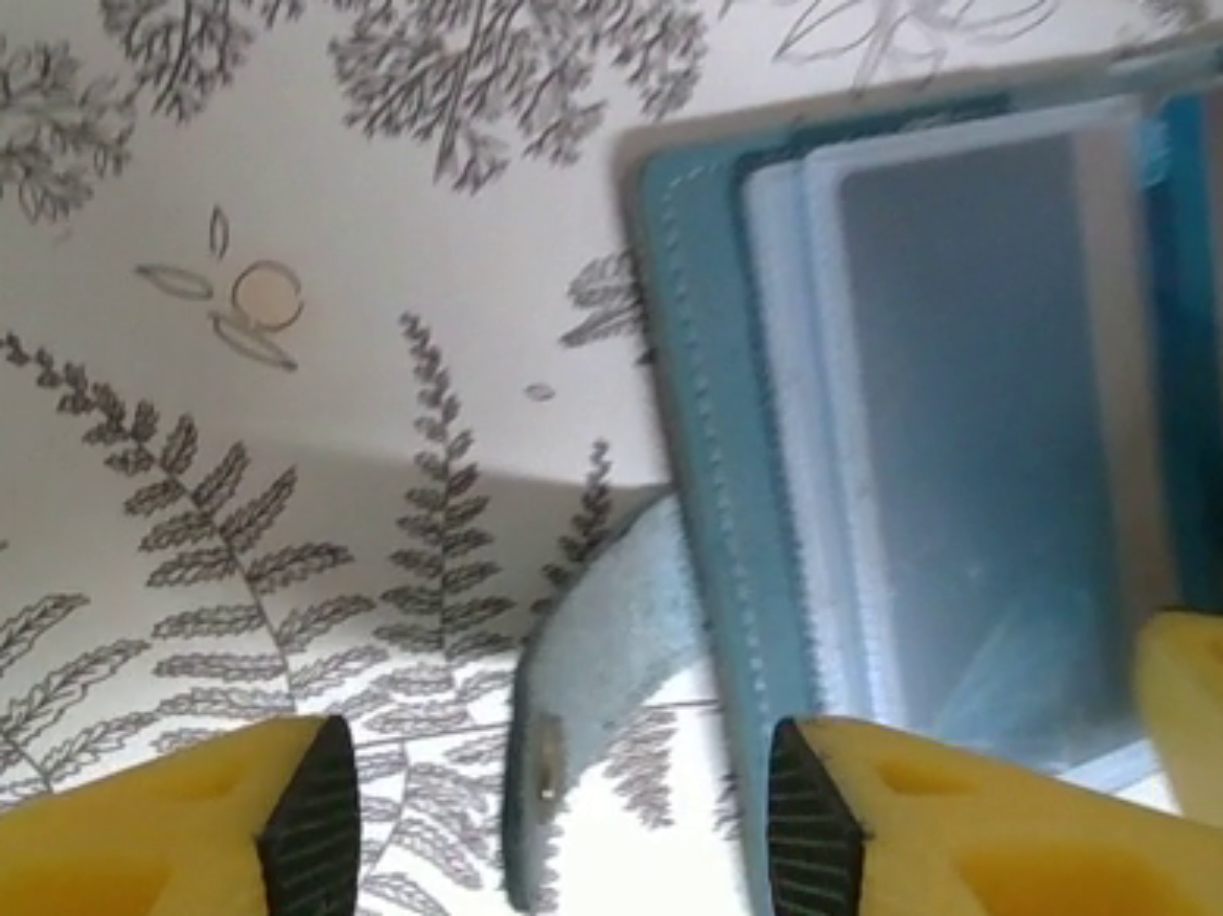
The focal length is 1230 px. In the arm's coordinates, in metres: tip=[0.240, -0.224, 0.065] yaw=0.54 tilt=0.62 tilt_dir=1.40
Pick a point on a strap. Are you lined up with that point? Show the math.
Strap: at (594, 654)
Spot straight below the gripper: (381, 633)
Offset right in the image: about 0.026 m
Offset up in the image: about -0.005 m
Image right, in the arm's axes = (cos(yaw), sin(yaw)) = (cos(0.54), sin(0.54)) = (0.858, 0.514)
Image up, in the arm's axes = (-sin(yaw), cos(yaw)) = (-0.514, 0.858)
Move = offset right * image right + offset up * image up = 0.026 * (0.858, 0.514) + (-0.005) * (-0.514, 0.858) = (0.025, 0.009) m
Goal = tip + move = (0.240, -0.224) + (0.025, 0.009) = (0.265, -0.215) m
Distance to move = sqrt(0.025^2 + 0.009^2) = 0.027 m
Lined up (within 0.02 m)? 0.027 >= 0.02, so no
